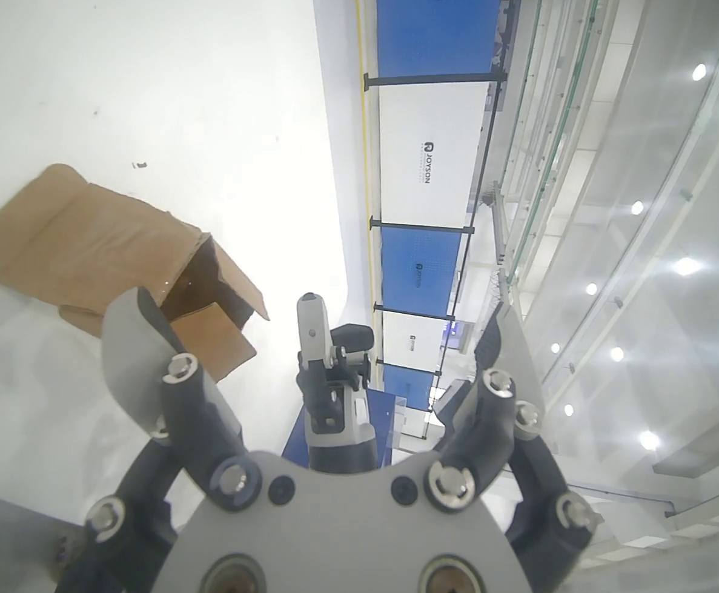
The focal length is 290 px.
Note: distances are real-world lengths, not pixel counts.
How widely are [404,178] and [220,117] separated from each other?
3.049 metres

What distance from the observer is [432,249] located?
137.28 inches

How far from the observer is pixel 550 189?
4849 millimetres

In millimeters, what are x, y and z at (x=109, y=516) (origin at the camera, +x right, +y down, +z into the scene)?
(-57, 51, 60)

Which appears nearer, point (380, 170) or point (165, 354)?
point (165, 354)

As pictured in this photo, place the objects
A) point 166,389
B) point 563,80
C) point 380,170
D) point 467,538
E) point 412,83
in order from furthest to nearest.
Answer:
point 563,80 → point 380,170 → point 412,83 → point 166,389 → point 467,538

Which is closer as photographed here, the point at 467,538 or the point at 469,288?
the point at 467,538

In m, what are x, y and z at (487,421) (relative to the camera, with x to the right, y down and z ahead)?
(0.034, 0.033, 0.077)

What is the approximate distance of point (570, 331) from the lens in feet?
16.968

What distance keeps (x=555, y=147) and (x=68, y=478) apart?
5849 millimetres

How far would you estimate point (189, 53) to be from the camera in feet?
0.750

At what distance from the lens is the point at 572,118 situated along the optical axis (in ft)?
13.633

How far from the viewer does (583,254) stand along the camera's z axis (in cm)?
487.0

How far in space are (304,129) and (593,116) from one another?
5723 millimetres

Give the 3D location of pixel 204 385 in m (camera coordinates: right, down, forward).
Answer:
(-0.043, 0.025, 0.079)

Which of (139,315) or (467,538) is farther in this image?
(139,315)

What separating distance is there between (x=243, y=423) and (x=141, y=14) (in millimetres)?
442

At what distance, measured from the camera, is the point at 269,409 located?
0.468 meters

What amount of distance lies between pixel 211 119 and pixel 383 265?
3.643 meters

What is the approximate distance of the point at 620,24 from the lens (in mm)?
3392

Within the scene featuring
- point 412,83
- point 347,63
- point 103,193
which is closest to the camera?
point 103,193

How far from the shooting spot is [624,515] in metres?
3.785

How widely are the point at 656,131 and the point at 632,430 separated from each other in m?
4.195
